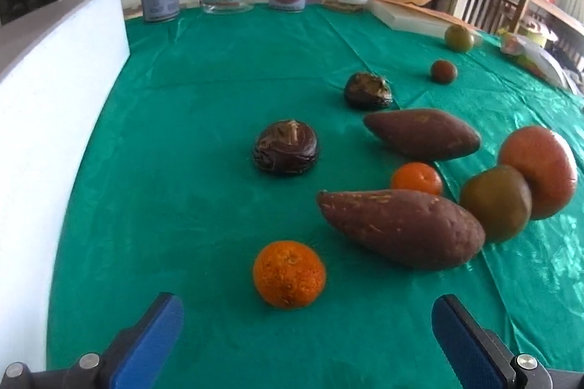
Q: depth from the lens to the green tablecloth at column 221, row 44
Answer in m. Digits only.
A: 0.316
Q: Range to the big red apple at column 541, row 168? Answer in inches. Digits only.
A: 5.9
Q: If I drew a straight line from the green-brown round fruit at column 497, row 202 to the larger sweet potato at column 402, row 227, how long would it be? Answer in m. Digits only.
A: 0.065
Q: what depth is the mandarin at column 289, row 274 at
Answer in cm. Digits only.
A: 12.5
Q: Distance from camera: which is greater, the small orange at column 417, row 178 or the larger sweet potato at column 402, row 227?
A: small orange
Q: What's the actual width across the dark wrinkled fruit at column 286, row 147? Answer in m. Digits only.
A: 0.040
